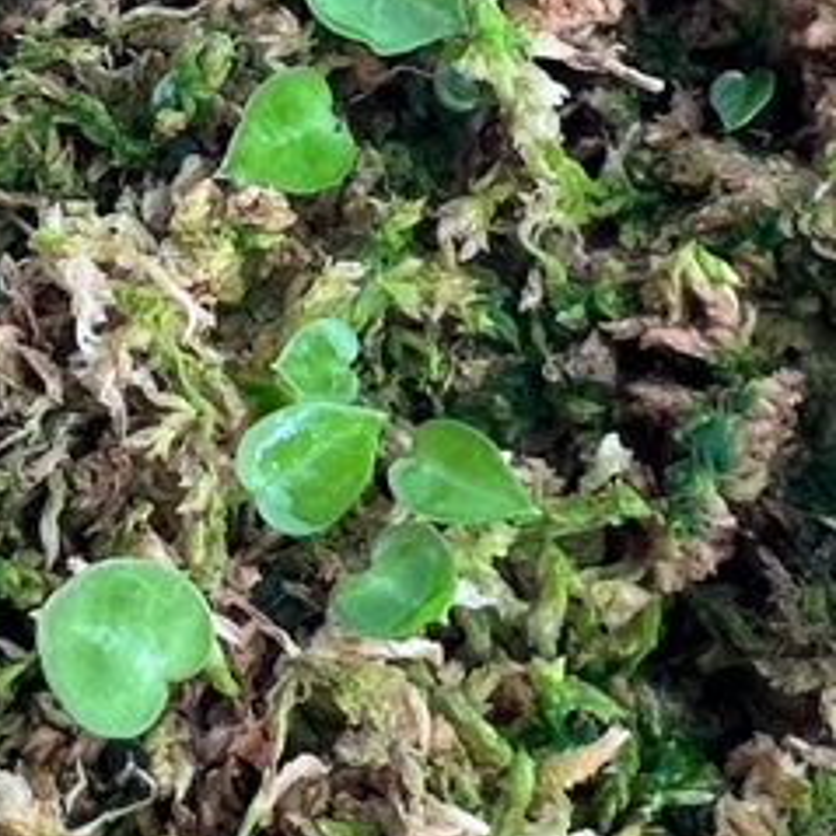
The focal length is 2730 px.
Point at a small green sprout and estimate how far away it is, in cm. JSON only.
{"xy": [124, 641], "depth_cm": 18.7}
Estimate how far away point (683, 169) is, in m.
0.217
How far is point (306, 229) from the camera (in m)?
0.213
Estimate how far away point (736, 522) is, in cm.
20.7
